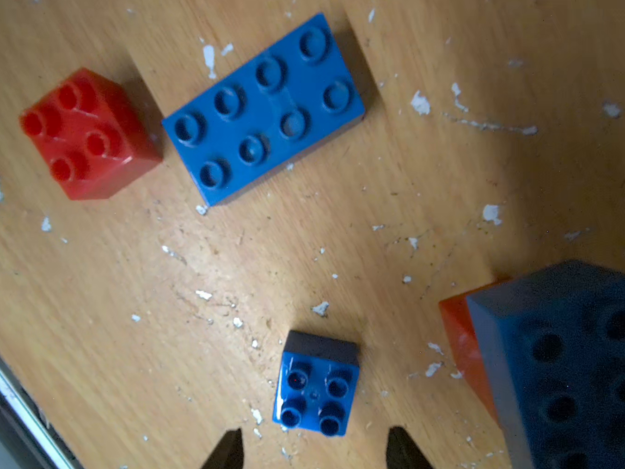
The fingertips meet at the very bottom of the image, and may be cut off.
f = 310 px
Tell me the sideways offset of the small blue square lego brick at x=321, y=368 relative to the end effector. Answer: Estimate: 0.5 centimeters right.
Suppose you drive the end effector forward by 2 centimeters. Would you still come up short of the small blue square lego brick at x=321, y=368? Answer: Yep
